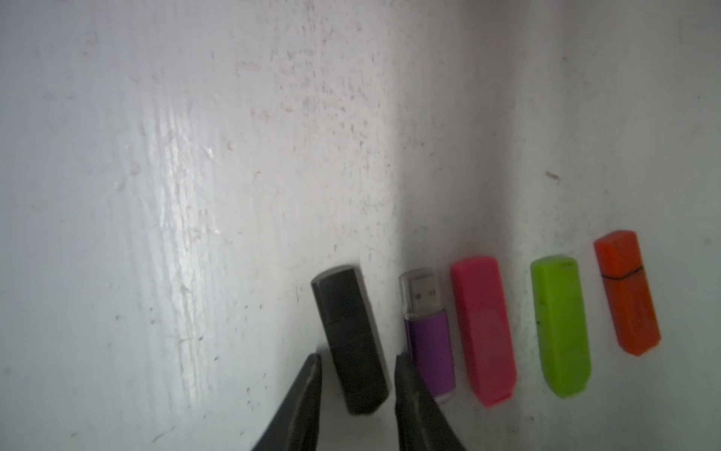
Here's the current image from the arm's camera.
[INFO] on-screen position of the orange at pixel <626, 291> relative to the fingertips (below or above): above
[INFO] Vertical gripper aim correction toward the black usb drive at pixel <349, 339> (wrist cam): up
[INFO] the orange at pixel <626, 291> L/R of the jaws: right
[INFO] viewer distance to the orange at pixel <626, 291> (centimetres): 11.8
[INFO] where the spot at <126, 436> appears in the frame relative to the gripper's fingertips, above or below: below
